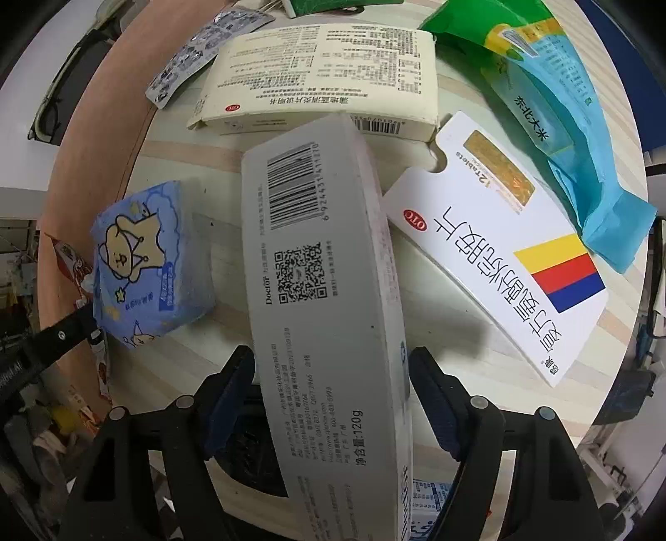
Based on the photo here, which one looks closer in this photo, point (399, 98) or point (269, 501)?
point (399, 98)

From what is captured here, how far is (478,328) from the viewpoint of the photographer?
0.348 feet

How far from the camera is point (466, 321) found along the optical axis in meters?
0.107

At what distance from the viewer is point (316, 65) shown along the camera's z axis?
0.325 feet

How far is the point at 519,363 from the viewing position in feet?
0.336

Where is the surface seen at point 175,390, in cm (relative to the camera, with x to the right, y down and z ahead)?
(-9.7, 6.8, 13.7)

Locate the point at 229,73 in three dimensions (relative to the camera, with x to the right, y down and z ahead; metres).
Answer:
(-0.057, -0.123, 0.106)

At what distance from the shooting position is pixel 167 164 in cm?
12.7

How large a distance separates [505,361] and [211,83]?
22.4 centimetres

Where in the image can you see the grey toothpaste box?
[321,266]

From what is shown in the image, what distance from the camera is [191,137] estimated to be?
0.122 m

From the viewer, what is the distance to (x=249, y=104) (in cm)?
10.7

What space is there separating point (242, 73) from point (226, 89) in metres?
0.013

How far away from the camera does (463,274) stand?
10.3 centimetres
